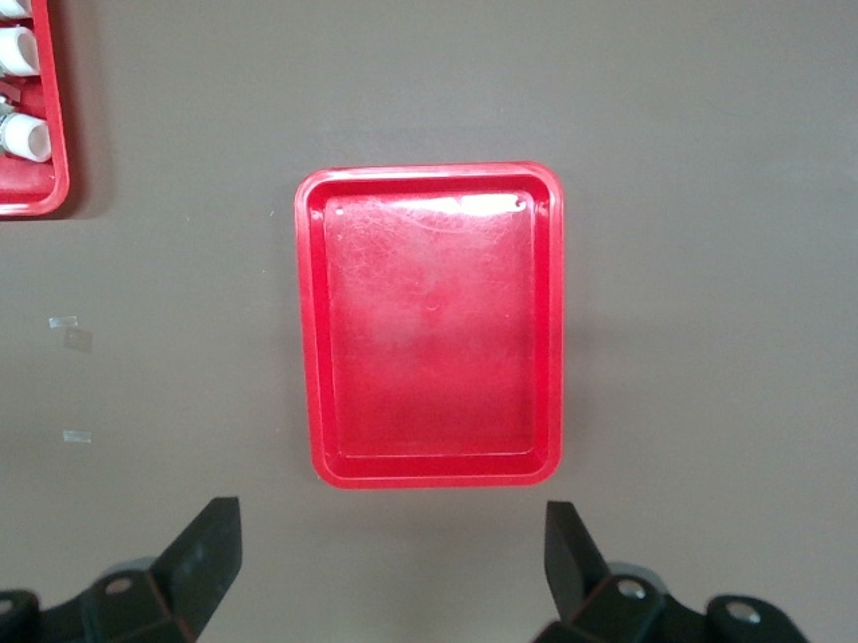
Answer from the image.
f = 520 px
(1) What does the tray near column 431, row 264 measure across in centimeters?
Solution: 26.3 cm
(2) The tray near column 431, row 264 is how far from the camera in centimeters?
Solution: 54.3 cm
